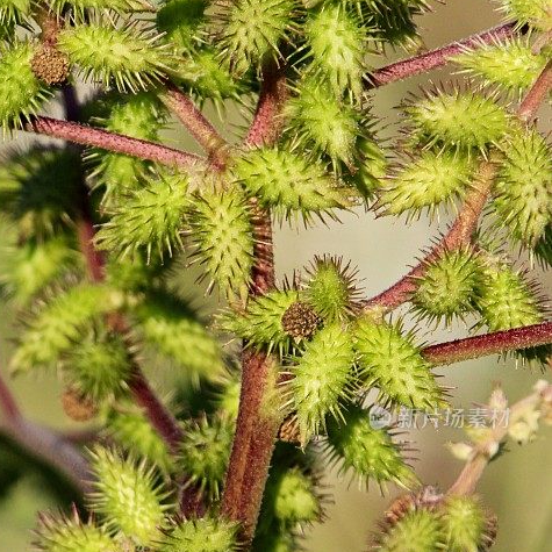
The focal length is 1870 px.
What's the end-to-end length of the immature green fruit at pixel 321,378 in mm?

22mm

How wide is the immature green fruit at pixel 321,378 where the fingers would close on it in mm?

12mm

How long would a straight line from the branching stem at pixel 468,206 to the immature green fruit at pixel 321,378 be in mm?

44mm

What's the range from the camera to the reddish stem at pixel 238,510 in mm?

369mm

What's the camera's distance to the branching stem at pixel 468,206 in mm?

349mm

